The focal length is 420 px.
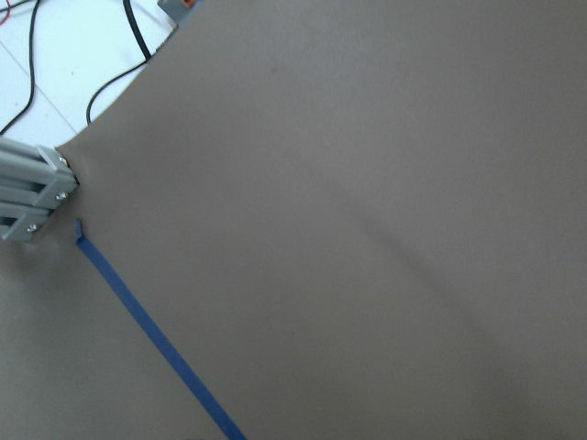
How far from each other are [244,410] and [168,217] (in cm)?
14.5

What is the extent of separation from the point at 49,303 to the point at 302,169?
0.729 feet

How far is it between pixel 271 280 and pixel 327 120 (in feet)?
0.383

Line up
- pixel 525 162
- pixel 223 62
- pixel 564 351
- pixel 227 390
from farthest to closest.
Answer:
1. pixel 223 62
2. pixel 227 390
3. pixel 525 162
4. pixel 564 351

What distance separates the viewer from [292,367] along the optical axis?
279 mm

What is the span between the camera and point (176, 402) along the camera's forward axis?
11.68 inches

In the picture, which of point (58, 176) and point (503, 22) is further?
point (58, 176)

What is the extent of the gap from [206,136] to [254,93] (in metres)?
0.047

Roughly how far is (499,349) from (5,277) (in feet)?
1.195

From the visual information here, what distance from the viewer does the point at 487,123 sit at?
268mm

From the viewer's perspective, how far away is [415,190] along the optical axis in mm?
273

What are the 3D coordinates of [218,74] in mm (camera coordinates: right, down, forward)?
(-56, -107, 314)

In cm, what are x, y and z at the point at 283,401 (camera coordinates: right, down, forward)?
(-0.7, 12.0, 27.8)

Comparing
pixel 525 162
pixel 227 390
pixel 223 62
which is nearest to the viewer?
pixel 525 162

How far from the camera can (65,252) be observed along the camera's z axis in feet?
1.076

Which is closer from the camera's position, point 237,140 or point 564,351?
point 564,351

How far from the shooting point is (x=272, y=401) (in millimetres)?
280

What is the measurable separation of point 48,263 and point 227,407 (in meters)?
0.179

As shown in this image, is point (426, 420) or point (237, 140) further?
point (237, 140)

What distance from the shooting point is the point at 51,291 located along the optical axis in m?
0.328

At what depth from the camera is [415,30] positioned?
0.932 ft

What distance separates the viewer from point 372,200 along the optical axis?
27.9 centimetres

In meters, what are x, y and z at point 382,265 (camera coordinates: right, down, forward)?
(0.057, 0.030, 0.273)
